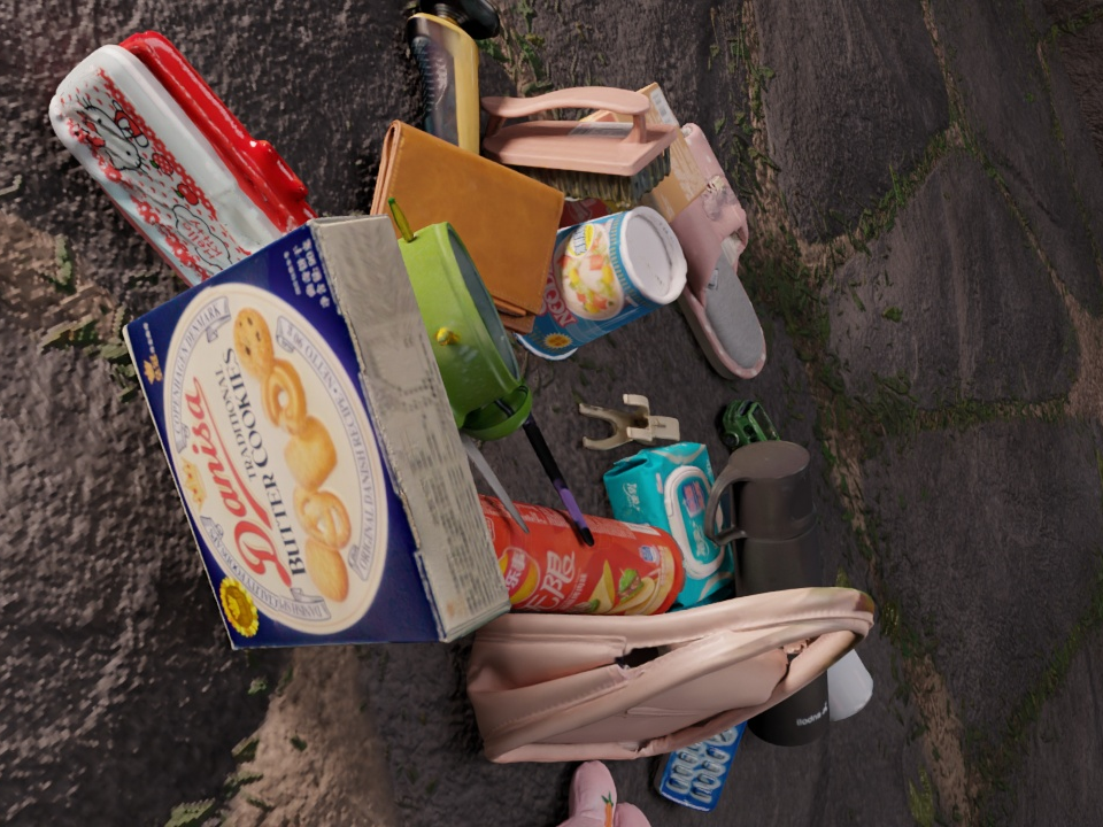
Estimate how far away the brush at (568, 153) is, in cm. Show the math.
Edge pixels: (482, 107), (677, 134)
Actual size across the view ≈ 13.8 cm
Apparent size = √((677 - 482)² + (134 - 107)²) = 197 px
Focal length ≈ 1050 px
Depth = focal length · actual size / apparent size = 1050 · 13.8 / 197 = 73.6 cm
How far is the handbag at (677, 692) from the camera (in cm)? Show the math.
Edge pixels: (467, 674), (867, 635)
Actual size across the view ≈ 24.5 cm
Apparent size = √((867 - 467)² + (674 - 635)²) = 402 px
Depth = focal length · actual size / apparent size = 1050 · 24.5 / 402 = 64.0 cm
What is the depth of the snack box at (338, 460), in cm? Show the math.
Edge pixels: (310, 221), (447, 641)
Actual size across the view ≈ 20.9 cm
Apparent size = √((447 - 310)² + (641 - 221)²) = 442 px
Depth = focal length · actual size / apparent size = 1050 · 20.9 / 442 = 49.6 cm
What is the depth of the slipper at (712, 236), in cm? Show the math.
Edge pixels: (691, 123), (731, 378)
Actual size across the view ≈ 22.9 cm
Apparent size = √((731 - 691)² + (378 - 123)²) = 258 px
Depth = focal length · actual size / apparent size = 1050 · 22.9 / 258 = 93.2 cm
